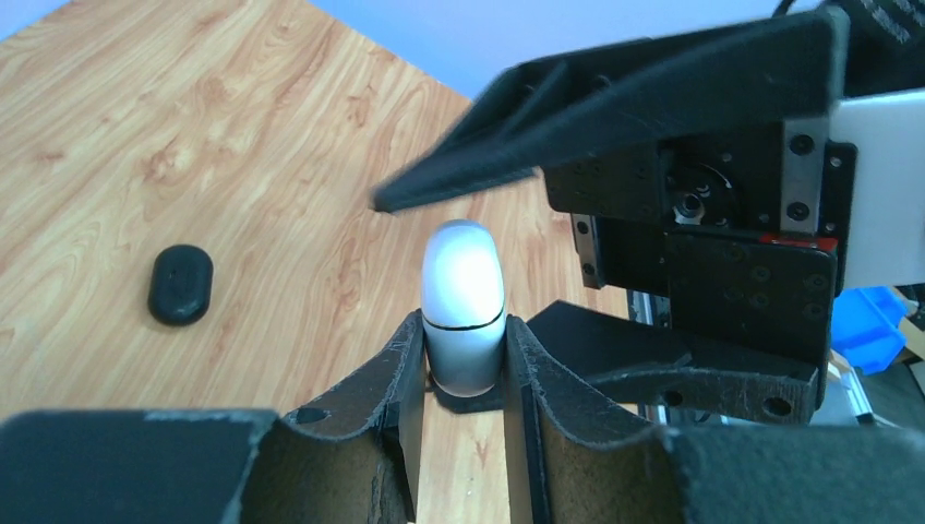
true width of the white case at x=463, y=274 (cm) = 2.2
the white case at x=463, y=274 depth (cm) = 12.1
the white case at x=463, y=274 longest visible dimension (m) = 0.050
